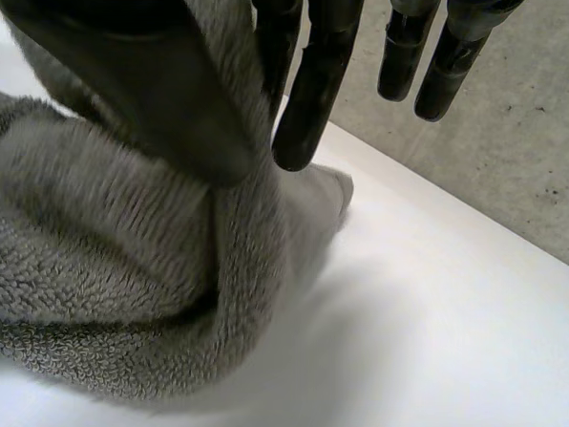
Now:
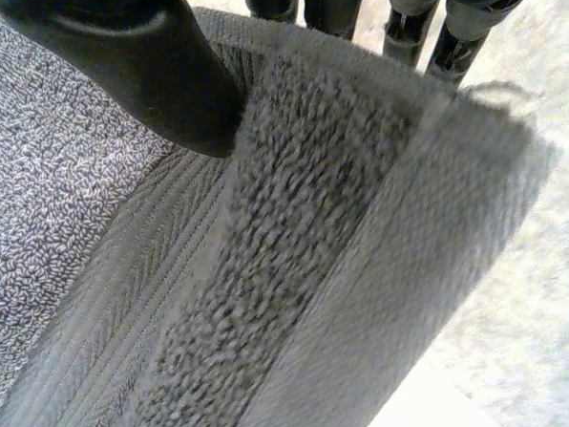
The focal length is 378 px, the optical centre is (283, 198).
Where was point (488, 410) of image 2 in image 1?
out of view
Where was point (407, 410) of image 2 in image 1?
out of view
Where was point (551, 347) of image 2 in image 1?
out of view
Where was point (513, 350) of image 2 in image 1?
out of view
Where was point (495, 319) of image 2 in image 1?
out of view
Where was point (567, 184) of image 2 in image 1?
out of view
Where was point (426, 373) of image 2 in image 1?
out of view
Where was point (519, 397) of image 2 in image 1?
out of view
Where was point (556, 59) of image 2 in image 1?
out of view
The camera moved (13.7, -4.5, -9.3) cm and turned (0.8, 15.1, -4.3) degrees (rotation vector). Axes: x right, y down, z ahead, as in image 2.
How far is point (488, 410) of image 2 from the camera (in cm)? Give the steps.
In image 1: out of view, so can't triangulate
Depth by eye ≈ 59.8 cm
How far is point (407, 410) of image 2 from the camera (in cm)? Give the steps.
In image 1: out of view, so can't triangulate
Depth by eye ≈ 52.1 cm
